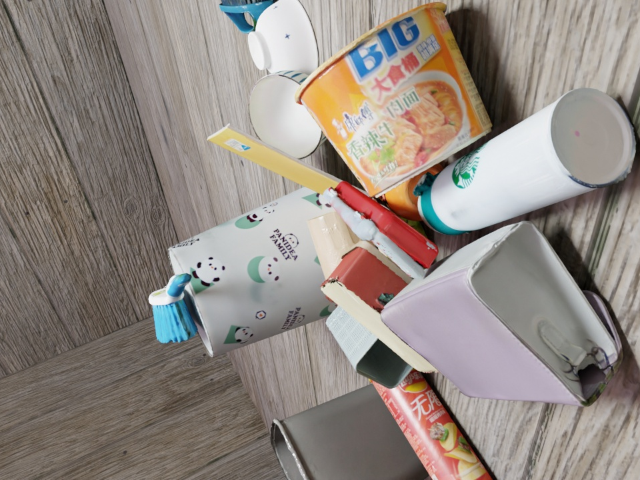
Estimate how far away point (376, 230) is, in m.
0.62
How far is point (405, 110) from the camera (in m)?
0.47
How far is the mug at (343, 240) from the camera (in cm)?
84.1
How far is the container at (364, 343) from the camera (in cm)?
83.6
